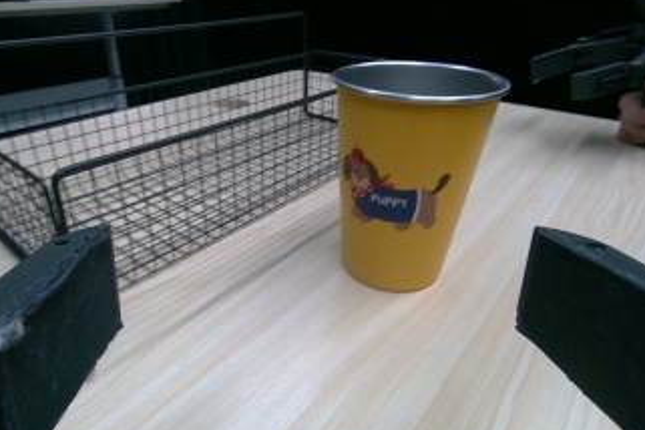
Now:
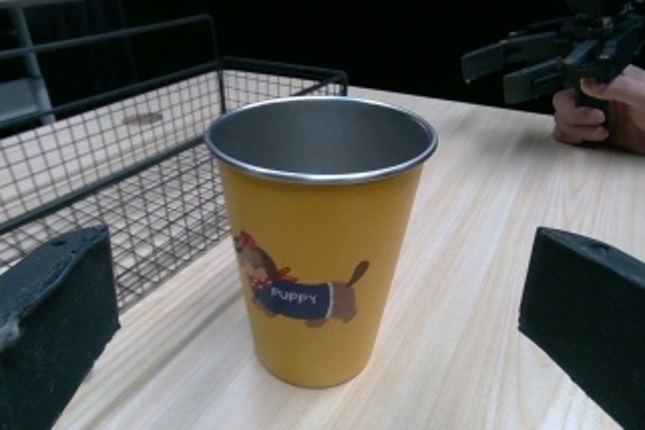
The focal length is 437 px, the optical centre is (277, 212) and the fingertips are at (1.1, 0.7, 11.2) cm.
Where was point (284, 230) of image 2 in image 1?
[389, 141]
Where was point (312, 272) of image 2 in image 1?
[406, 179]
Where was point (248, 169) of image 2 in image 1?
[364, 92]
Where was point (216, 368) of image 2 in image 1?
[311, 273]
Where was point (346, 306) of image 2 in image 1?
[429, 212]
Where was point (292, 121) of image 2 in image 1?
[395, 73]
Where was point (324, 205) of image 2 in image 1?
[421, 122]
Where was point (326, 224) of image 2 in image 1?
[422, 136]
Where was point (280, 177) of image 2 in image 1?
[389, 97]
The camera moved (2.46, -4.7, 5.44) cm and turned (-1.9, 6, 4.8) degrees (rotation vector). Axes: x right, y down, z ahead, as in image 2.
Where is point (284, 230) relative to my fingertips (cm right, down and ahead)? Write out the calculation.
In image 1: (389, 141)
Lens distortion: small
Without the rotation = (389, 141) rotated by (1.9, -6, -4.8) degrees = (335, 121)
Shift in y = 121 - 230 = -109 px
Pixels from centre = 121 - 212 = -91 px
Depth = (focal length * move down - pixels from centre * move ahead) / shift = (437 * (-4.7) - (-91) * 5.44) / (-109) = (-2053.9 - (-495.04)) / (-109) = -1558.86 / (-109) = 14.3 cm
Right of the camera = (x - centre x) * depth / focal length = (284 - 277) * 14.3 / 437 = 0.2 cm
Down from the camera = (y - centre y) * depth / focal length = (230 - 212) * 14.3 / 437 = 0.6 cm
From the fingertips = (right, down, depth) - fingertips = (0.2, 0.6, 14.3) - (1.1, 0.7, 11.2) = (-0.9, -0.1, 3.1) cm
Between the fingers? no
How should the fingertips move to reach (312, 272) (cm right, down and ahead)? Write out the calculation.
In image 1: (406, 179)
Lens distortion: small
Without the rotation = (406, 179) rotated by (1.9, -6, -4.8) degrees = (354, 157)
Shift in y = 157 - 272 = -115 px
Pixels from centre = 157 - 212 = -55 px
Depth = (focal length * move down - pixels from centre * move ahead) / shift = (437 * (-4.7) - (-55) * 5.44) / (-115) = (-2053.9 - (-299.2)) / (-115) = -1754.7 / (-115) = 15.3 cm
Right of the camera = (x - centre x) * depth / focal length = (312 - 277) * 15.3 / 437 = 1.2 cm
Down from the camera = (y - centre y) * depth / focal length = (272 - 212) * 15.3 / 437 = 2.1 cm
From the fingertips = (right, down, depth) - fingertips = (1.2, 2.1, 15.3) - (1.1, 0.7, 11.2) = (0.1, 1.4, 4.1) cm
Between the fingers? no
